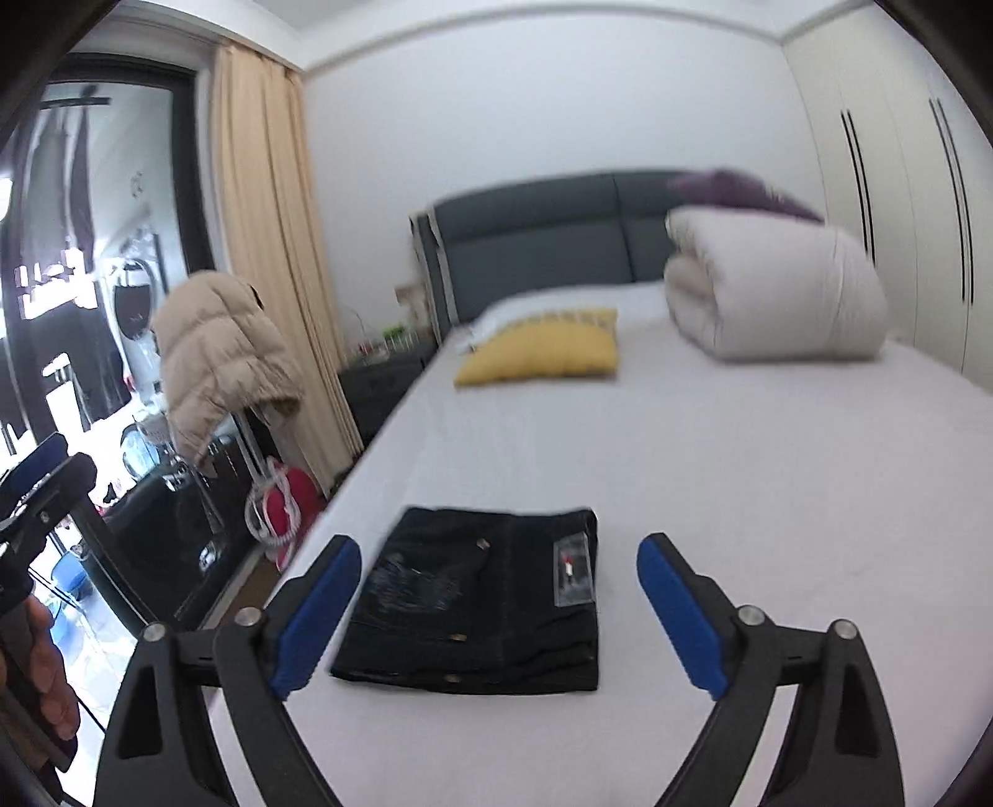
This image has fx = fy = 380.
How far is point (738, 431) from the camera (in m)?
0.575
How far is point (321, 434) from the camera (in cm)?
159.9
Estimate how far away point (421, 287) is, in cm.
193.1
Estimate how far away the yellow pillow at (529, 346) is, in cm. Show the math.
Physical size ≈ 38.1 cm
Edges: (474, 351), (615, 340)
Size in pixels = √((615 - 474)² + (351 - 340)²) = 141 px
Distance from the camera = focal length × physical size / size in pixels = 380 × 38.1 / 141 = 102.7 cm
